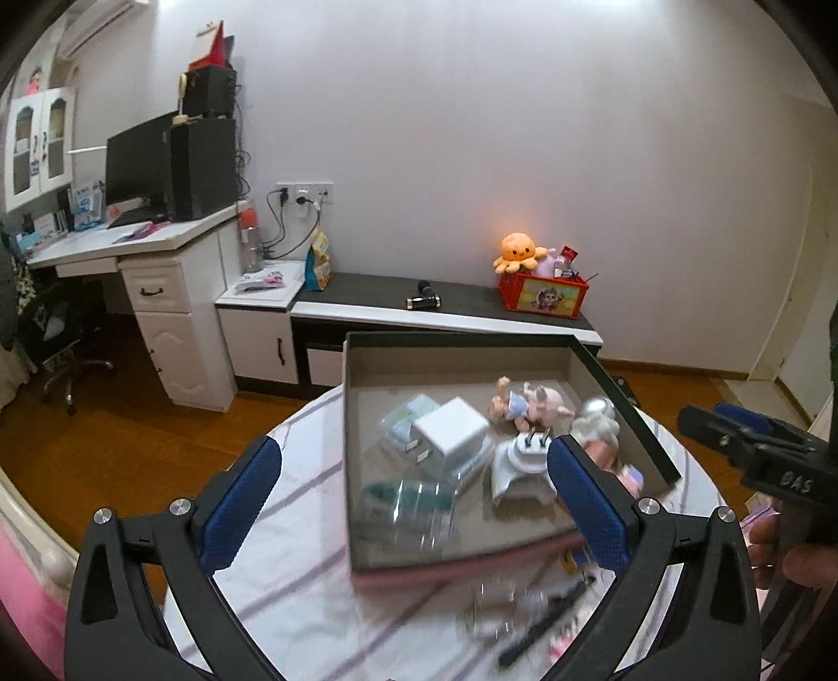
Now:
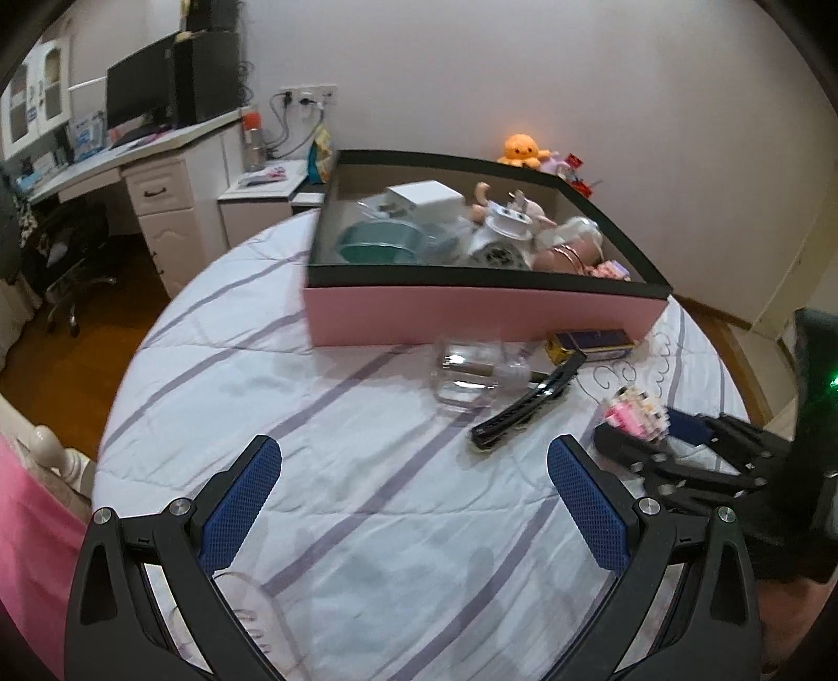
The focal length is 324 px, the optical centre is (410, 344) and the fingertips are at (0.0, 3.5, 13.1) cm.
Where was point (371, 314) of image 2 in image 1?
[411, 579]
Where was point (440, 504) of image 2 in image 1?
out of view
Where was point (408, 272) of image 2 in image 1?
[446, 560]
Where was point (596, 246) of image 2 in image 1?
[613, 445]
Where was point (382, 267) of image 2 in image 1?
[418, 559]
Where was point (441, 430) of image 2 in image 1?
[474, 654]
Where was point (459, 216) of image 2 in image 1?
[484, 440]
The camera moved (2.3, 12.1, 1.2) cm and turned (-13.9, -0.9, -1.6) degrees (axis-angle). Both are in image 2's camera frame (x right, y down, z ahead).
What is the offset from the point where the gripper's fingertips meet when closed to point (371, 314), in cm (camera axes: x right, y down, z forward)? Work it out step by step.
In image 1: (411, 579)
Lens distortion: too large to triangulate
Estimated depth ~ 18.2 cm
Right of the camera = (x - centre x) * depth / focal length = (371 - 410) * 18.2 / 324 = -2.2 cm
Down from the camera = (y - centre y) * depth / focal length = (314 - 344) * 18.2 / 324 = -1.7 cm
From the fingertips = (right, down, depth) - fingertips = (-2.2, -1.7, 18.2) - (0.0, 3.5, 13.1) = (-2.2, -5.2, 5.1) cm
Between the fingers? no
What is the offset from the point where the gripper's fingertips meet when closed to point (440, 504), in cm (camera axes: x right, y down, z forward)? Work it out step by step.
In image 1: out of view, so can't triangulate
Estimated depth ~ 13.9 cm
Right of the camera ~ 1.4 cm
Down from the camera ~ 7.6 cm
From the fingertips = (right, down, depth) - fingertips = (1.4, 7.6, 13.9) - (0.0, 3.5, 13.1) = (1.4, 4.1, 0.8) cm
Between the fingers? no
